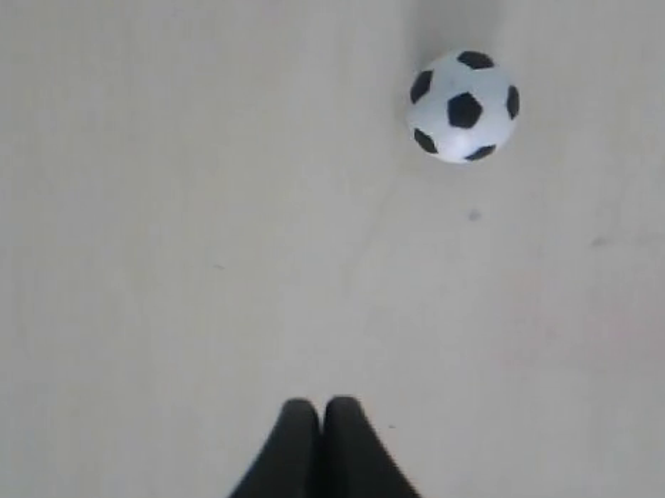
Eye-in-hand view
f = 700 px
**Along the approach direction, how far is the ball past the fingertips? Reply in plain English.**
The axial distance from the jaws to the ball is 10.6 centimeters.

**Could you work out how far sideways the hand must move to line up with the ball? Reply in plain English.**
The TCP must translate sideways to align with the ball, by 4.1 centimeters to the right.

**up or down in the cam view to aim at the ball
Reply in plain English.**
Per the wrist feed, pointing the jaws at the ball needs a move up.

